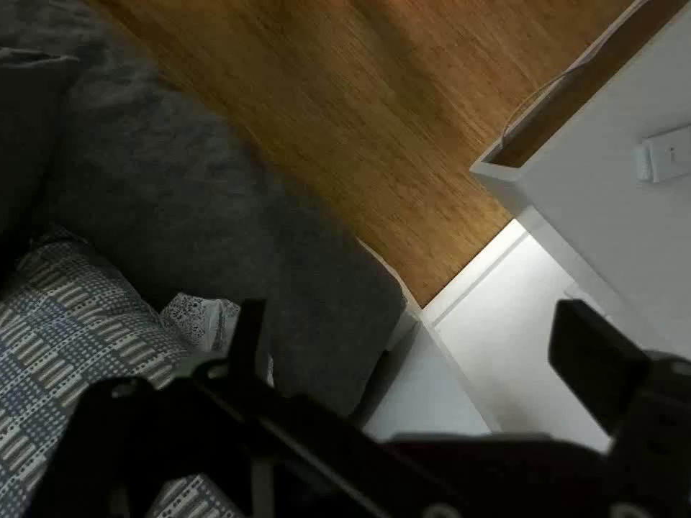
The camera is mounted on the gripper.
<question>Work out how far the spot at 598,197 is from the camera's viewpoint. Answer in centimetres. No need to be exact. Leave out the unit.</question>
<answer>53</answer>
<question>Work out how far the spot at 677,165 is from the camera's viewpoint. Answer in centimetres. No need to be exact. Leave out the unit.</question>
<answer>52</answer>
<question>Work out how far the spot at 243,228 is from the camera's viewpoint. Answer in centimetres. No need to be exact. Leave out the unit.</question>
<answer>69</answer>
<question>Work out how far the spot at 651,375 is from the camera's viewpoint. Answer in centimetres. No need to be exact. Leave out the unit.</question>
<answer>12</answer>
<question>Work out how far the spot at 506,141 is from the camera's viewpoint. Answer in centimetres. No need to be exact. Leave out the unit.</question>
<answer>63</answer>
